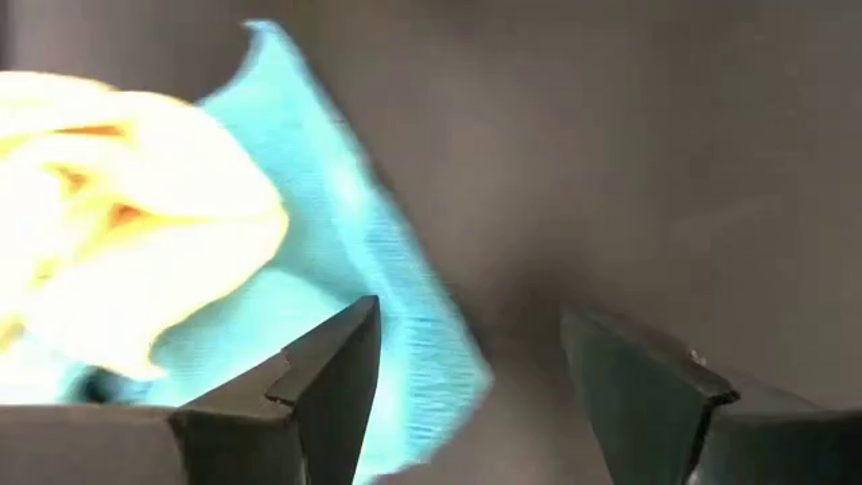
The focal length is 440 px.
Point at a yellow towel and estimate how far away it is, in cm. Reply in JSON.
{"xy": [144, 217], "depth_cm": 15.3}
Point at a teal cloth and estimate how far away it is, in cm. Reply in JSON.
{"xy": [348, 256], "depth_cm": 17.0}
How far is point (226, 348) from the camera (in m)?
0.159
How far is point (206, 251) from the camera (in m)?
0.155
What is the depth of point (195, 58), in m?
0.205
